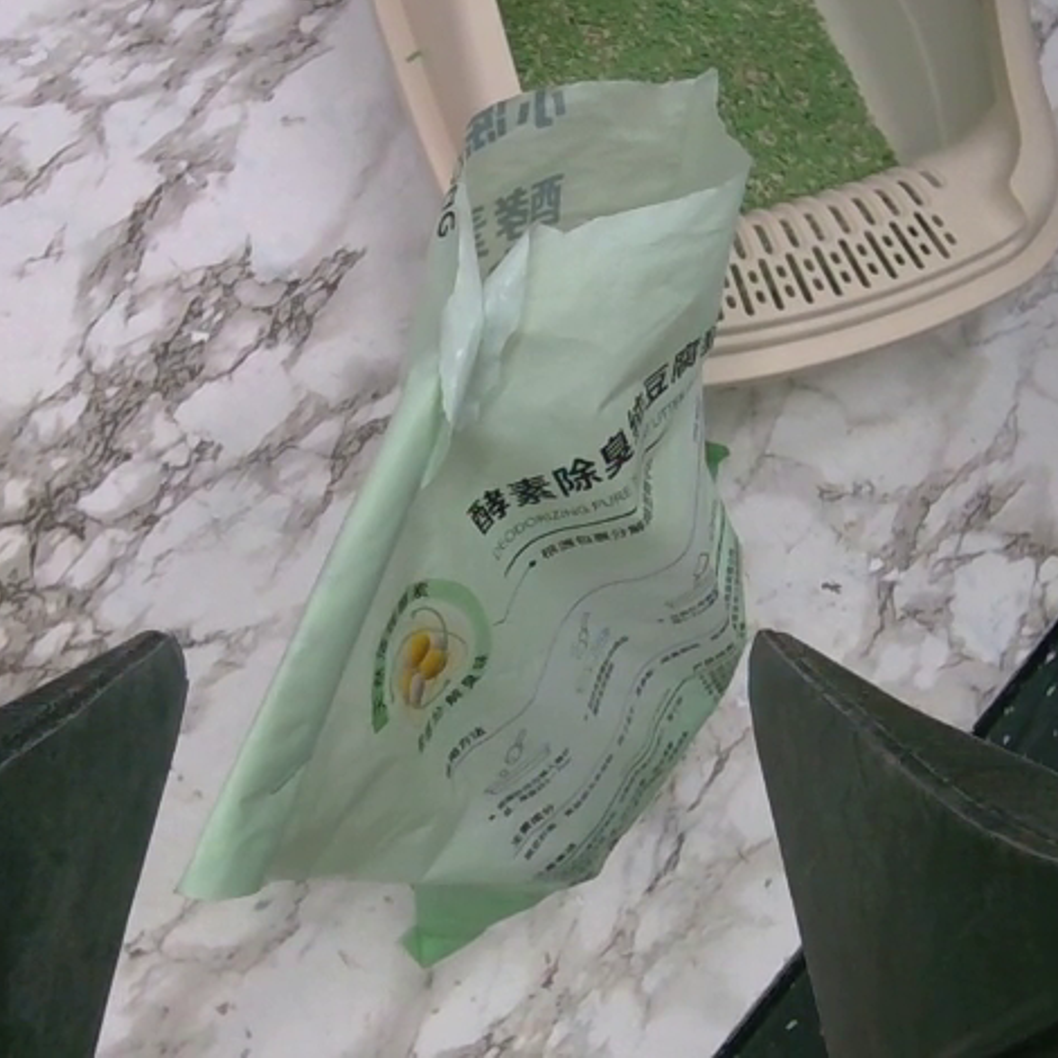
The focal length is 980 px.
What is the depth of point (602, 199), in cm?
30.4
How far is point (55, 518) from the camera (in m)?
0.45
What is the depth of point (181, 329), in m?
0.47
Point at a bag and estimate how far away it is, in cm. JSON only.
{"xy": [518, 642], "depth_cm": 28.4}
